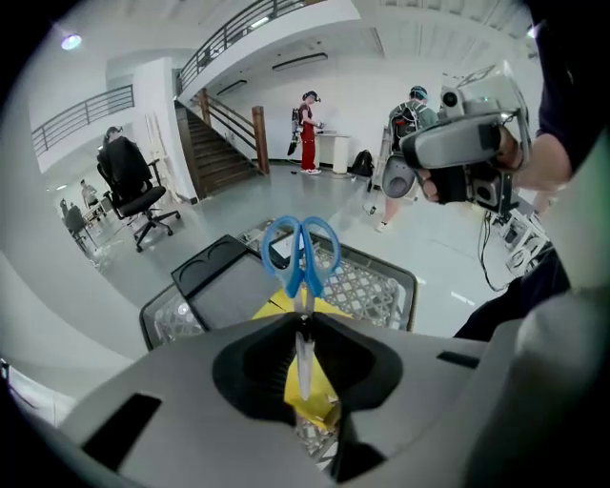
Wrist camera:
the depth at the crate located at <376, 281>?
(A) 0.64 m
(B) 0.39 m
(B)
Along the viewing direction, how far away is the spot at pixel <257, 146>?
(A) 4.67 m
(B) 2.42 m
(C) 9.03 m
(B)
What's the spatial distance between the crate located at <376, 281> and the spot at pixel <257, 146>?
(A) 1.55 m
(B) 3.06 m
(B)
